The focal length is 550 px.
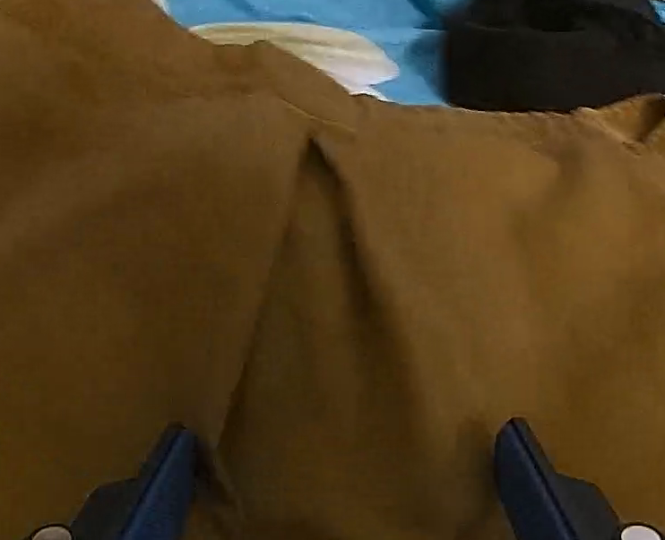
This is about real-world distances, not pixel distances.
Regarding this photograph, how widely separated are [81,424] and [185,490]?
0.088ft

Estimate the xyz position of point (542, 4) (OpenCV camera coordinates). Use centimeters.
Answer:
(12.0, -15.4, 27.8)

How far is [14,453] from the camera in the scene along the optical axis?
9.8 centimetres

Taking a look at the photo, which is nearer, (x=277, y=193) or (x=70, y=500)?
(x=70, y=500)

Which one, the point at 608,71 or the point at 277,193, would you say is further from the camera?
the point at 608,71

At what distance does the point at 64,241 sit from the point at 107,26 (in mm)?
68

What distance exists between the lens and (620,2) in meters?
0.251

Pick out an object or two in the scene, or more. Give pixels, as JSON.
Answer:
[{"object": "large mustard-brown garment", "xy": [431, 258]}]

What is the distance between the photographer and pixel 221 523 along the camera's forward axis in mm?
99

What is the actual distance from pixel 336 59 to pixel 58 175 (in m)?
0.192

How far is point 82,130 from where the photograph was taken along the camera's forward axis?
134mm

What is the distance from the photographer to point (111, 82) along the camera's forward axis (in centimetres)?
14.1

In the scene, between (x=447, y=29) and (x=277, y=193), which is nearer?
(x=277, y=193)

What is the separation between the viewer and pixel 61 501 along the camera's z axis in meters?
0.095

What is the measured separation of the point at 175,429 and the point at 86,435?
0.067ft

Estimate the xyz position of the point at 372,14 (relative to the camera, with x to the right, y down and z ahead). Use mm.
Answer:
(27, -176, 352)

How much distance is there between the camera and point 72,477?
9.8cm

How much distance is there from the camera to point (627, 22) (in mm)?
252
